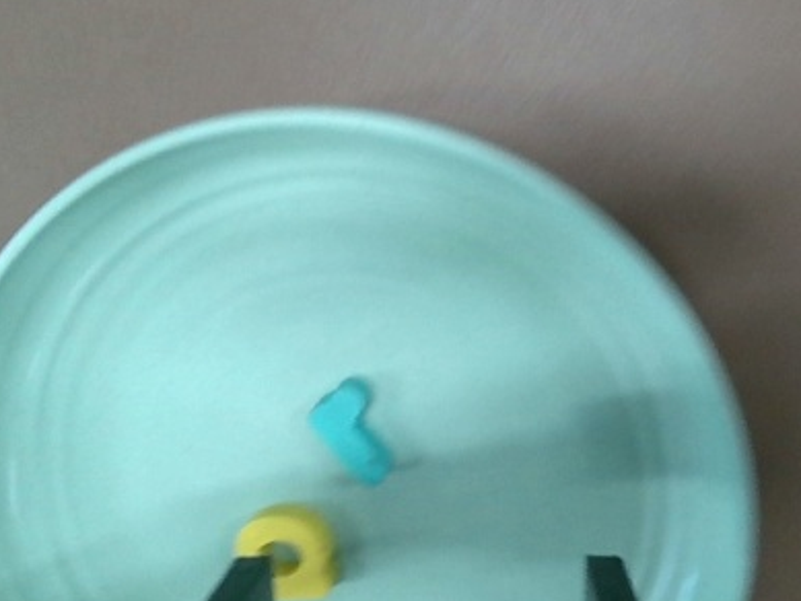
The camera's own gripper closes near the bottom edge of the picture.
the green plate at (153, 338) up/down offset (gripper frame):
4.6 centimetres up
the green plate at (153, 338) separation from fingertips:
9.7 centimetres
